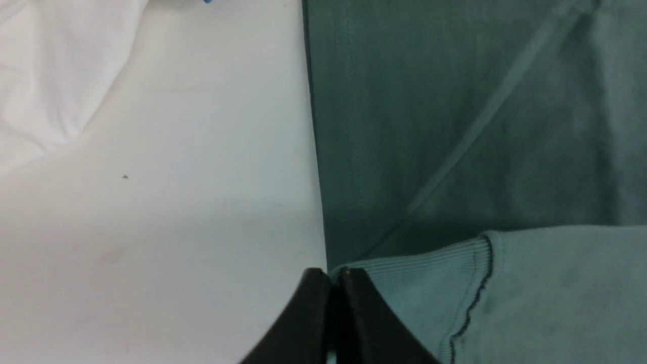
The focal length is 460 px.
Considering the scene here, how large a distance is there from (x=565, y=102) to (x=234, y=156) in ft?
0.58

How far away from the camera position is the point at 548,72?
234 mm

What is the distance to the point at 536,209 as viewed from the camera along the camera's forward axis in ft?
0.78

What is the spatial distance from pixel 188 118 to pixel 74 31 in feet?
0.24

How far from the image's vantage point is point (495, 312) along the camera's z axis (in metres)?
0.24

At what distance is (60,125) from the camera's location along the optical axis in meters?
0.26

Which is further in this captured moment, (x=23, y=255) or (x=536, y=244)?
(x=23, y=255)

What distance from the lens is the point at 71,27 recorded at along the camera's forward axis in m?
0.24

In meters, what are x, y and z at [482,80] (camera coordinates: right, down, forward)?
(0.081, -0.056, 0.238)

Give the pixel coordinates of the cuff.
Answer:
(419, 273)

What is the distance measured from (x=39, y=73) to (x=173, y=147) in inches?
3.13

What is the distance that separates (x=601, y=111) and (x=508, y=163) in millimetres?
51

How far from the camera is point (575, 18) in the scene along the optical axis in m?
0.23

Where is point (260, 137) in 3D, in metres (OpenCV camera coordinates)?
(-0.037, -0.028, 0.252)

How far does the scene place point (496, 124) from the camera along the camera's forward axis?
23.8 centimetres

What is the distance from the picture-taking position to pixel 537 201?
0.24 meters
